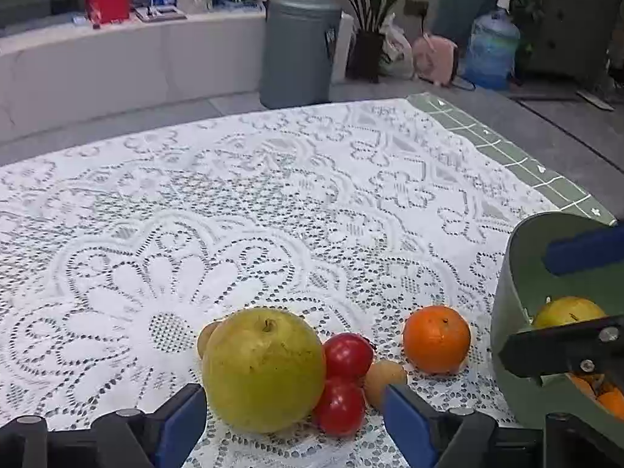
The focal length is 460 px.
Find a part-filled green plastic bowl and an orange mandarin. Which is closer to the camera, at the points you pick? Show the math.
Part-filled green plastic bowl: at (515, 298), depth ≈ 21.7 cm
Orange mandarin: at (437, 338), depth ≈ 26.3 cm
Comparison: 21.7 < 26.3
Closer: part-filled green plastic bowl
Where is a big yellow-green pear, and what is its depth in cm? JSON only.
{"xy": [265, 368], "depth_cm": 20.1}
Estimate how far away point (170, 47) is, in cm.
132.1
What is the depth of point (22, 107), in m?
1.18
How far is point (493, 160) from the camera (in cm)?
53.1
